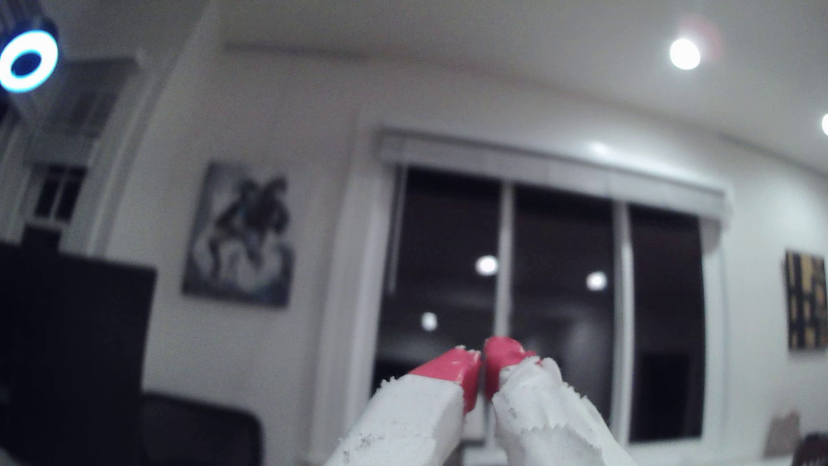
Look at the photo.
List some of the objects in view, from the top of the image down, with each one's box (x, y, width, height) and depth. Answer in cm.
recessed ceiling light: [670, 38, 30, 32]; 137.4 cm
white window blind: [25, 59, 112, 108]; 116.5 cm
window: [308, 128, 424, 338]; 153.0 cm
white window blind: [379, 129, 352, 91]; 153.9 cm
black and white painting: [183, 162, 112, 144]; 133.2 cm
window: [32, 164, 54, 59]; 111.2 cm
window: [373, 168, 333, 275]; 144.5 cm
black monitor: [0, 246, 156, 220]; 53.9 cm
yellow and black painting: [786, 251, 42, 99]; 152.5 cm
recessed ceiling light: [476, 255, 23, 21]; 144.8 cm
recessed ceiling light: [586, 271, 22, 20]; 148.4 cm
recessed ceiling light: [421, 312, 17, 20]; 137.4 cm

